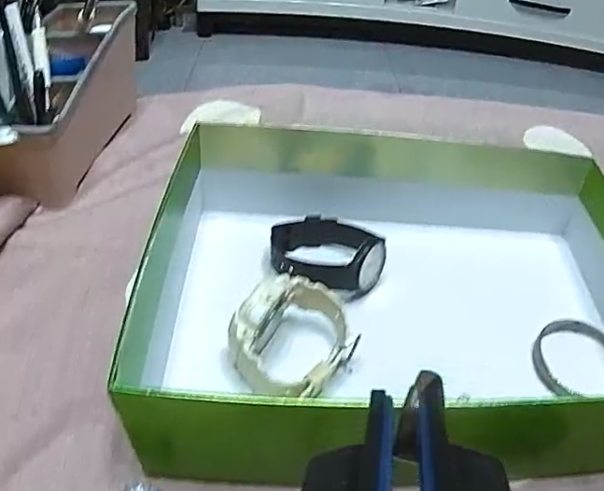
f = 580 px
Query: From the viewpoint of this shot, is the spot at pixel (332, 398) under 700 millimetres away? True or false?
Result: true
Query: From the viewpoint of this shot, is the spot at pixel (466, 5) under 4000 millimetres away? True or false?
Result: true
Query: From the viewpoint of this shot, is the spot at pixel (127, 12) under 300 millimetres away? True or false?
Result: false
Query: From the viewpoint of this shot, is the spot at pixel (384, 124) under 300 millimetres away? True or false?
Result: false
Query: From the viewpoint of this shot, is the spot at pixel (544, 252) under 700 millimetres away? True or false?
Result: true
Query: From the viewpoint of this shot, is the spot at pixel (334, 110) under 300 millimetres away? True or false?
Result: false
